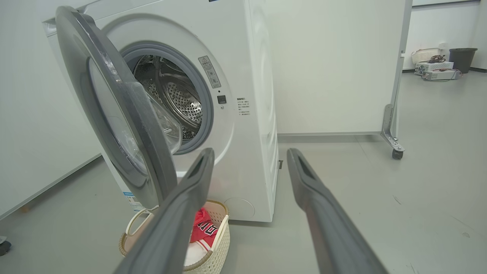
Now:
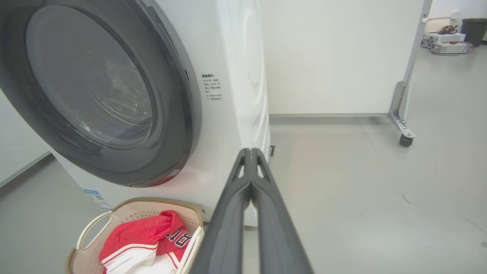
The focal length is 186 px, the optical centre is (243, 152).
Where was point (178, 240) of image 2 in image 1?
[207, 230]
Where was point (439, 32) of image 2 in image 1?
[429, 61]
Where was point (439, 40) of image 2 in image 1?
[429, 68]
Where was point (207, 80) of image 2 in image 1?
[240, 101]
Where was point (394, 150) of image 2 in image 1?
[388, 162]
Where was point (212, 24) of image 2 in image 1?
[245, 67]
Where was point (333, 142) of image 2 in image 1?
[334, 157]
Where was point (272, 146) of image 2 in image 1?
[280, 160]
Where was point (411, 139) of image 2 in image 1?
[401, 152]
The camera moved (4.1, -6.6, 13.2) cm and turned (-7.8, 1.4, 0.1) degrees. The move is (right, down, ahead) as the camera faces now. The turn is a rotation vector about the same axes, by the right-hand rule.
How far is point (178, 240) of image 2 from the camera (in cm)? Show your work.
In image 1: (207, 230)
Lens distortion: small
Without the rotation = (207, 230) rotated by (7.8, -1.4, -0.1) degrees = (204, 202)
Shift in y = 202 - 240 = -38 px
Pixels from centre = 202 - 152 = 50 px
Depth = (focal length * move down - pixels from centre * move ahead) / shift = (186 * (-6.6) - 50 * 13.2) / (-38) = (-1227.6 - 660) / (-38) = -1887.6 / (-38) = 49.7 cm
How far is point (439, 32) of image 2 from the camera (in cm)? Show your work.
In image 1: (429, 61)
Lens distortion: too large to triangulate
Depth ~ 206.7 cm
